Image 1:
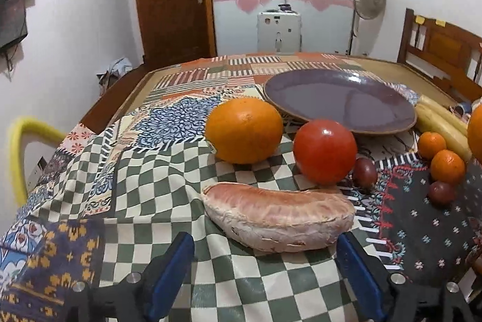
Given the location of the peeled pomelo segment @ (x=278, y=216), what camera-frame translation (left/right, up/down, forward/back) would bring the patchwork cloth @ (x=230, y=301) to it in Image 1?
3 cm to the right, 5 cm up and 1 cm forward
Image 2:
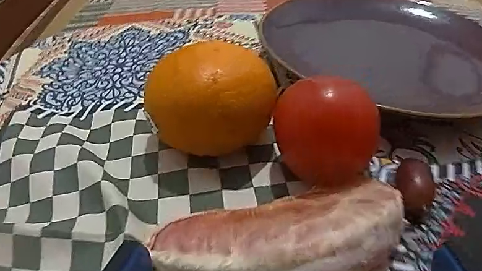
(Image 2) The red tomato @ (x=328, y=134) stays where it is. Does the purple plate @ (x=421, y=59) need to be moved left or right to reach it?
Left
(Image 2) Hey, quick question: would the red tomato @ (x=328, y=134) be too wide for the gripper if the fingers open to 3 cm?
Yes
